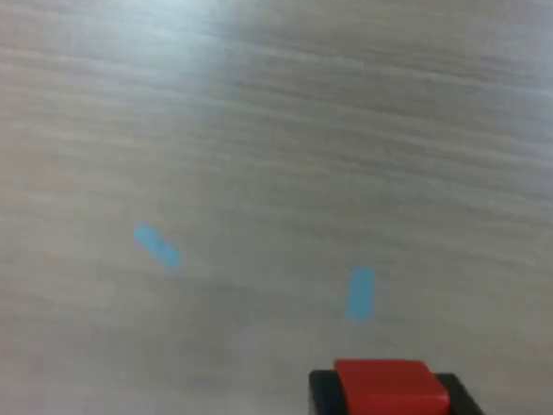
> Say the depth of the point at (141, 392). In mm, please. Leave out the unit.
273
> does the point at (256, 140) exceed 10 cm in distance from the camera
Yes.
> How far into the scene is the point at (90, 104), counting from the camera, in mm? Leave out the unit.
245
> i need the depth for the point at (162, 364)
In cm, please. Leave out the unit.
26.9
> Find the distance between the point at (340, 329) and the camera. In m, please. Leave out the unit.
0.263
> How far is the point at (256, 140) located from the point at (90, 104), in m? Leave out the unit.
0.072
